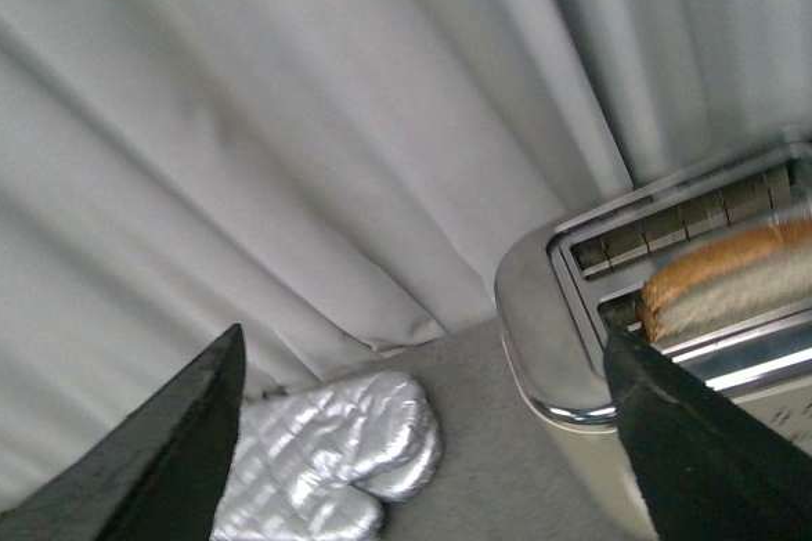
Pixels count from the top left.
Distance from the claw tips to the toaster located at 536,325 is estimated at 25 cm.
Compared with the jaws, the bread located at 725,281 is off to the right.
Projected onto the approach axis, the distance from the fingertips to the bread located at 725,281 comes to 14 cm.
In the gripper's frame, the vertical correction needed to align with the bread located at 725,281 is 9 cm down.
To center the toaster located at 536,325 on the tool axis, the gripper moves 9 cm to the right and 15 cm down.
